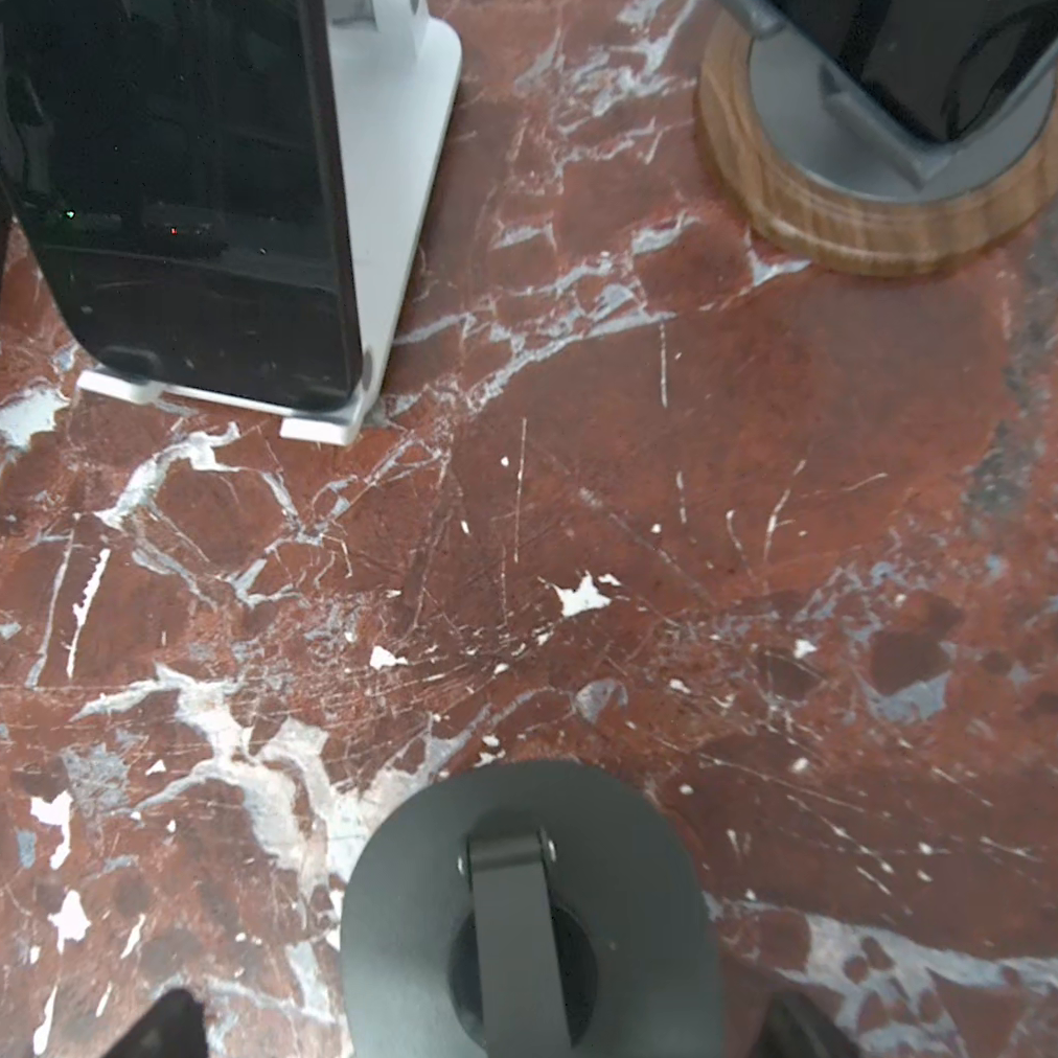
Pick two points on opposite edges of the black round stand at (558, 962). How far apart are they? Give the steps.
Actual size ~ 8.3 cm
Edge pixels: (344, 993), (713, 940)
Size in the image = sqrt((713 - 344)**2 + (993 - 940)**2) = 373 px
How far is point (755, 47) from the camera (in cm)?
17.9
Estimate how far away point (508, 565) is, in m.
0.17
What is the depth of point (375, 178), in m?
0.18
